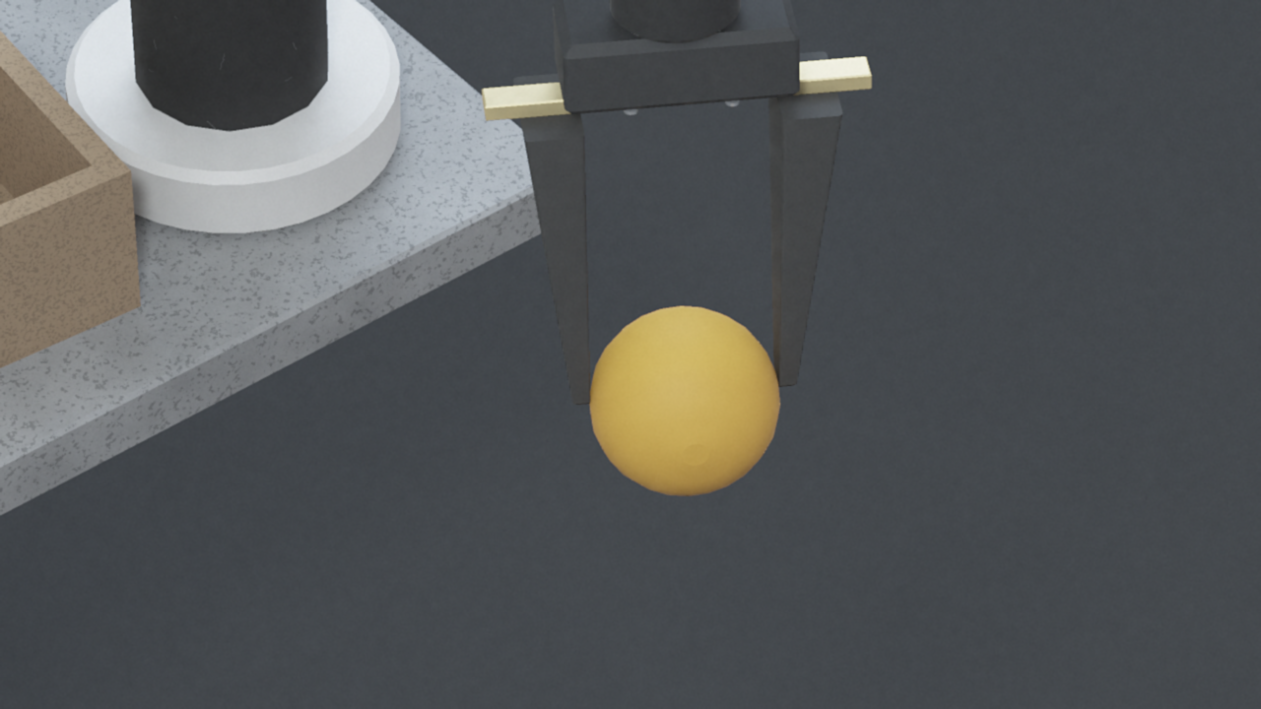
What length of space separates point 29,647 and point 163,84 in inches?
31.02

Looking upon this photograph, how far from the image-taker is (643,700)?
2.820m

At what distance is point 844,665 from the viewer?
2.842 meters

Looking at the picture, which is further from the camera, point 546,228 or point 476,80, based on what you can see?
point 476,80

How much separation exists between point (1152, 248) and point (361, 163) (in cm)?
105.7

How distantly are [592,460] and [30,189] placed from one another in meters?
0.879

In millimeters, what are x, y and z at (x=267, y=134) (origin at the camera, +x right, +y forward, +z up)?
(-152, 2123, 92)

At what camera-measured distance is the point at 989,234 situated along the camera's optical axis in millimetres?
3105

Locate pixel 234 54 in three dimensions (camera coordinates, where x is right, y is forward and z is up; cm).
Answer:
(-16.4, 209.6, 12.4)

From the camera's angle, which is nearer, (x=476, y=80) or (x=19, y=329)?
(x=19, y=329)

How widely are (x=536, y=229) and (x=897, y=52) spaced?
108.9 cm

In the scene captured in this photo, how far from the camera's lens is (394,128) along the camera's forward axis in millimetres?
2156

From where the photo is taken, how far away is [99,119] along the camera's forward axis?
2128 mm

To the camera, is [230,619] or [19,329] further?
[230,619]

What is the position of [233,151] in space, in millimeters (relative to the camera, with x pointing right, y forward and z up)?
(-166, 2115, 85)

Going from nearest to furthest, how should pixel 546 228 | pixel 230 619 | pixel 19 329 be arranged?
pixel 546 228
pixel 19 329
pixel 230 619

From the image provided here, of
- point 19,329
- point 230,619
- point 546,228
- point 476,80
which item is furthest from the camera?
point 476,80

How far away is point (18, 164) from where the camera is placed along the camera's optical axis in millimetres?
2119

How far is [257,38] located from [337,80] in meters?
0.065

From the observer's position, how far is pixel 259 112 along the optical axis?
212.1 centimetres

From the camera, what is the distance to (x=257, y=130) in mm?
2124

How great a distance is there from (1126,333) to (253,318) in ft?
3.459

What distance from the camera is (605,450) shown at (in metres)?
1.756
